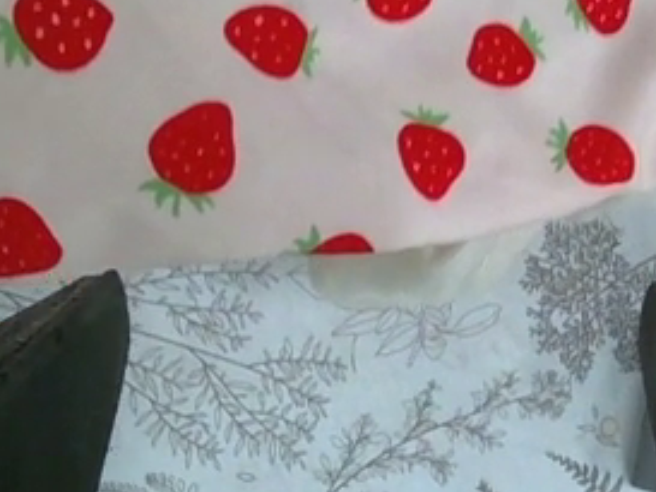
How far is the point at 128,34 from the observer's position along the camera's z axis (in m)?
0.19

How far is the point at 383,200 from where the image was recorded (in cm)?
20.3

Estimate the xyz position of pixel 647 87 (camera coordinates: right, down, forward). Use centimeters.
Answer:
(7.4, -3.7, 23.3)

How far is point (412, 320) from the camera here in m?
0.36

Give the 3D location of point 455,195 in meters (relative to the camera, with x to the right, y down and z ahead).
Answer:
(0.026, -0.010, 0.210)

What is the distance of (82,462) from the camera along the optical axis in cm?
13.4

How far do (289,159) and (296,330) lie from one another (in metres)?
0.15

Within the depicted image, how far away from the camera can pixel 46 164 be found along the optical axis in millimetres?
183

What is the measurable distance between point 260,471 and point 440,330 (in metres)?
0.08

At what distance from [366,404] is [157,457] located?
0.231ft

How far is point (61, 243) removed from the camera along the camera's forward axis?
0.18 meters

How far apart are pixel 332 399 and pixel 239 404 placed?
0.104ft

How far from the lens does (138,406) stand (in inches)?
12.76

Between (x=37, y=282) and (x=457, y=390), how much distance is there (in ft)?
0.66

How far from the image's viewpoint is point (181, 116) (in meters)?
0.19

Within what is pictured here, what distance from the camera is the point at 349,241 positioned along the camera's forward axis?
200 mm

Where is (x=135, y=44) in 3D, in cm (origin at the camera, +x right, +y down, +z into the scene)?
(-3.5, -3.7, 18.9)
